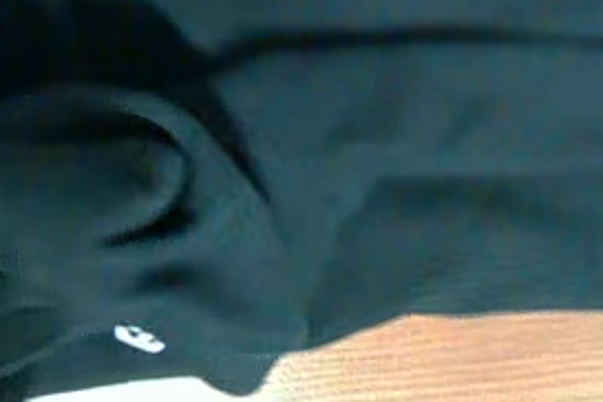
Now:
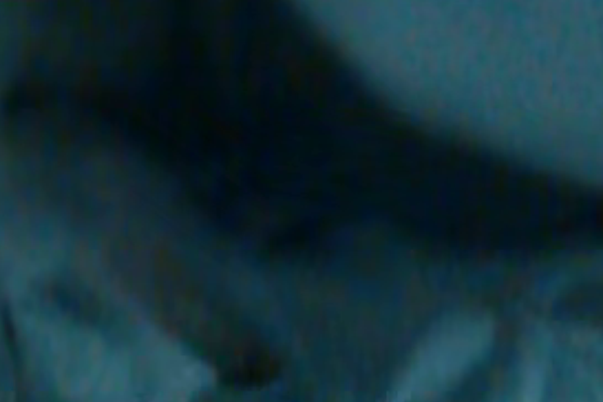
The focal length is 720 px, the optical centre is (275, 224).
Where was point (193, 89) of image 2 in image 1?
[28, 39]
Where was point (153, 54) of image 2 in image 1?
out of view
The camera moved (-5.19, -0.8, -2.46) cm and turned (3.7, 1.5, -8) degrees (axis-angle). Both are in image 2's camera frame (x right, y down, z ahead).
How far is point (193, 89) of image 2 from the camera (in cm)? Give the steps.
Same point in image 1: (28, 39)
Lens distortion: small
Without the rotation = (28, 39) rotated by (-3.7, -1.5, 8) degrees = (36, 53)
Disparity in x = 36 - 193 = -157 px
Pixels from centre = 36 - 275 = -239 px
Depth = (focal length * move right - pixels from centre * move ahead) / disparity = (720 * (-5.19) - (-239) * (-2.46)) / (-157) = (-3736.8 - 587.94) / (-157) = -4324.74 / (-157) = 27.5 cm
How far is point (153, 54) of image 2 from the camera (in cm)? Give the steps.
Same point in image 1: out of view, so can't triangulate
Depth ~ 26.7 cm
